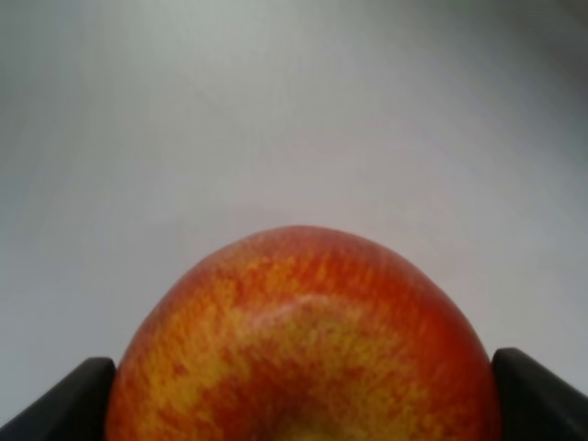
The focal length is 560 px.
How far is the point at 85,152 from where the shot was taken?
14.9cm

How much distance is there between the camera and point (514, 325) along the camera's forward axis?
0.516 ft

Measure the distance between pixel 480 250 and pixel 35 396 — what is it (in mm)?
133

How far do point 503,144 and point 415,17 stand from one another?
4.0cm

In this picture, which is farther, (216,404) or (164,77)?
(164,77)

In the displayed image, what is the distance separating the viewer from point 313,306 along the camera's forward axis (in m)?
0.095

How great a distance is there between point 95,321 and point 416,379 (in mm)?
101

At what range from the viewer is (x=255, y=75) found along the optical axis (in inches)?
5.67

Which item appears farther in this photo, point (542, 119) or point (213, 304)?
point (542, 119)

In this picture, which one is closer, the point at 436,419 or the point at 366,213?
the point at 436,419

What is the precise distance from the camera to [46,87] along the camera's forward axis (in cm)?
14.5

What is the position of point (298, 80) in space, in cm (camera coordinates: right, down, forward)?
(0.1, -3.6, 14.4)

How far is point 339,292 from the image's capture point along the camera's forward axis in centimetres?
9.6

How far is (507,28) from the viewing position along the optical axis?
140 millimetres

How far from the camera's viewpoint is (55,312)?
15.9 cm

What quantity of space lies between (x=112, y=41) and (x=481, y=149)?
0.323ft

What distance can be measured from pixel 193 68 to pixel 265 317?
0.252 ft

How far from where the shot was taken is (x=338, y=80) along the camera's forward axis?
0.144 meters

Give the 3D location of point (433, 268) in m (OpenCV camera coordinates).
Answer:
(0.038, 0.013, 0.154)

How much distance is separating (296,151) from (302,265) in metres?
0.055

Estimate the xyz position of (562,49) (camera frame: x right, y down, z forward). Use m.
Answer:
(0.067, -0.043, 0.141)
